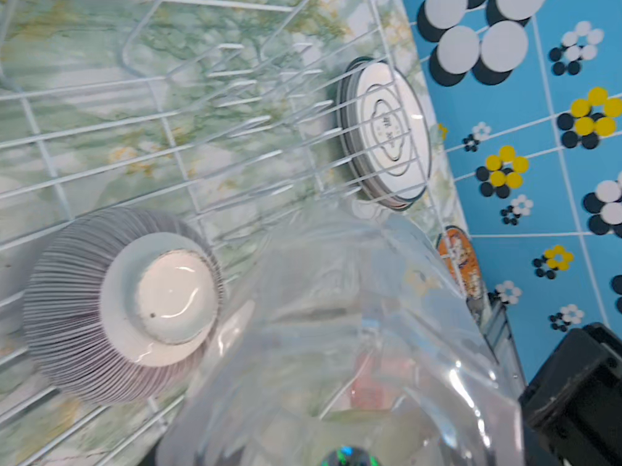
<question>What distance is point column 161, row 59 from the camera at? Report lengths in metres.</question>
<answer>0.346 m.</answer>
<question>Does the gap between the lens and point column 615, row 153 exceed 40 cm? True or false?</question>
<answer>True.</answer>
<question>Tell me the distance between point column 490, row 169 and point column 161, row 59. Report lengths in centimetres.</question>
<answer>61.0 cm.</answer>
